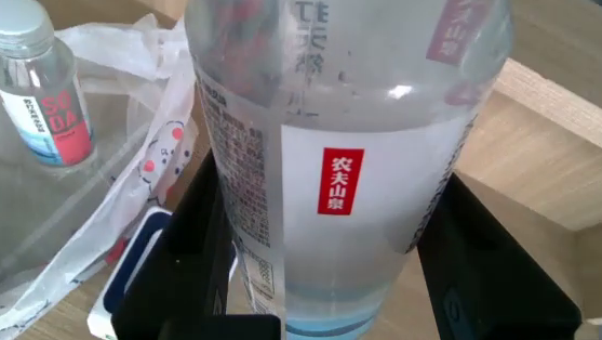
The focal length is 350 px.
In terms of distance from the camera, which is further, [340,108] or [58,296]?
[58,296]

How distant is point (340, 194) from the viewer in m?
0.07

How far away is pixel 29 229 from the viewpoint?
0.33 meters

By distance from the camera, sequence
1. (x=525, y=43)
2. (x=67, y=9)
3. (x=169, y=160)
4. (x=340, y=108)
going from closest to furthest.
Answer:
1. (x=340, y=108)
2. (x=525, y=43)
3. (x=169, y=160)
4. (x=67, y=9)

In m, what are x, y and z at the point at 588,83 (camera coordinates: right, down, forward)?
(0.221, -0.066, 0.277)

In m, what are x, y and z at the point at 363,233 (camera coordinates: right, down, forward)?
(0.014, 0.014, 0.080)

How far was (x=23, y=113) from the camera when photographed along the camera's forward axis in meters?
0.26

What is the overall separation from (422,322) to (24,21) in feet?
1.52

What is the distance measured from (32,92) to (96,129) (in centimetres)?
15.0

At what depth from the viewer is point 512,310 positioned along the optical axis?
0.225 feet

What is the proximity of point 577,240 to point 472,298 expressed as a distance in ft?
2.07

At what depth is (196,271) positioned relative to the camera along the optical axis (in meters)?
0.07

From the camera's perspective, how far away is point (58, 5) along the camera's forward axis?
451 millimetres

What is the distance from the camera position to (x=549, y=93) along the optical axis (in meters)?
0.27

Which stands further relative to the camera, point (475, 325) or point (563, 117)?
point (563, 117)

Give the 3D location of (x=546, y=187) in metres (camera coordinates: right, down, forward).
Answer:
(0.350, 0.025, 0.515)

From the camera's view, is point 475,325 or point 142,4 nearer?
point 475,325

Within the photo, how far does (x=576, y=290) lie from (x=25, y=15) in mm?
701

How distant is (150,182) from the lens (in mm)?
319

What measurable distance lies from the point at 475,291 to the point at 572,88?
0.885ft

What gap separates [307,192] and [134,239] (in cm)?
26.2

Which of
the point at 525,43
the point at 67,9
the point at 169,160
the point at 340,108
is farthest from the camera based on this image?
the point at 67,9

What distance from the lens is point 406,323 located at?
0.41 metres
